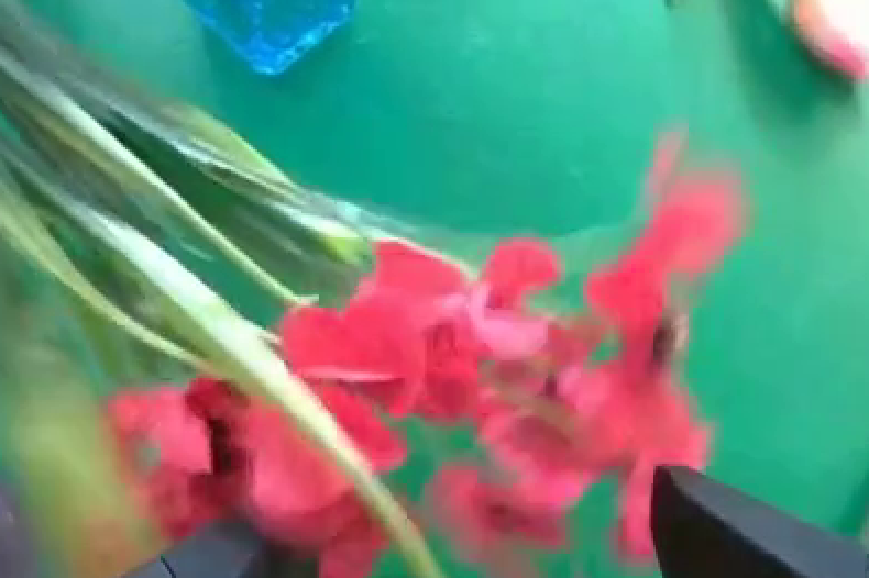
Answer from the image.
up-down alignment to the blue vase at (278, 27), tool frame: up: 8.3 cm
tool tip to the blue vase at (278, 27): 19.4 cm
